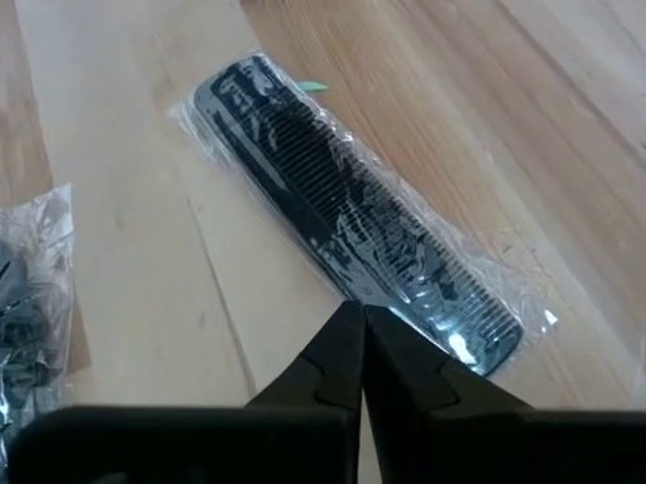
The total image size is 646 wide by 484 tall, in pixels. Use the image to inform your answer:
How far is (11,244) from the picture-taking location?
142 millimetres

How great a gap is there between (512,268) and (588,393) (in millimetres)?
34

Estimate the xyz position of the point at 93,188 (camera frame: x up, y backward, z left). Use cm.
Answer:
(1.8, -14.6, 7.8)

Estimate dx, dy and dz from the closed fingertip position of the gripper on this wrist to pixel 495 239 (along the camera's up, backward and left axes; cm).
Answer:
(1.9, -0.9, -3.7)

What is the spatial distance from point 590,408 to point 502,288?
0.109 feet

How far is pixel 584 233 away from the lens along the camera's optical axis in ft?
0.376

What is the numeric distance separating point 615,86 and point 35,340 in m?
0.185

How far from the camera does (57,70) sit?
169 mm

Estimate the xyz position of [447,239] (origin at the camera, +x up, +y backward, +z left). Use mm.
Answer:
(1, -120, -34)

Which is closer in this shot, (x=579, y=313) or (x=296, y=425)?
(x=296, y=425)

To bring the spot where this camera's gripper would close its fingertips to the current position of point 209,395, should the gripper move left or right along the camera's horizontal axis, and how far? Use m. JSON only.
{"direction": "left", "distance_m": 0.040}

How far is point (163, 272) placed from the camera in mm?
131

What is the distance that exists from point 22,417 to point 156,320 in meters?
0.042

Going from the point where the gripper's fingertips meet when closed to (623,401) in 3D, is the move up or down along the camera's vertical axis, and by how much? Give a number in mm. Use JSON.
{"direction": "down", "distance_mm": 18}

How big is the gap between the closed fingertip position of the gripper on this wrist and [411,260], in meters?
0.022

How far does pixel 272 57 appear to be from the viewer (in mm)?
153

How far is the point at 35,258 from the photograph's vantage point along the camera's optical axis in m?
0.138

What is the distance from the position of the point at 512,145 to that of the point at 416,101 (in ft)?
0.104

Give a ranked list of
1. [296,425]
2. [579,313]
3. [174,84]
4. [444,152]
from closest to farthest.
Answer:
[296,425] → [579,313] → [444,152] → [174,84]

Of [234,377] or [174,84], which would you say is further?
[174,84]

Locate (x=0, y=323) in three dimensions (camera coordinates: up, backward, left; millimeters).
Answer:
(-24, -126, 95)

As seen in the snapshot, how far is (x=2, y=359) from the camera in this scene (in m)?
0.122

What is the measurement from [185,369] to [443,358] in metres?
0.076

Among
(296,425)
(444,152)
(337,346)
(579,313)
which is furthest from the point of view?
(444,152)

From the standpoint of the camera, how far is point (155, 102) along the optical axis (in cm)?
15.5

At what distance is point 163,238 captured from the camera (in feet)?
0.444

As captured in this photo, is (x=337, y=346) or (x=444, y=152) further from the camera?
(x=444, y=152)
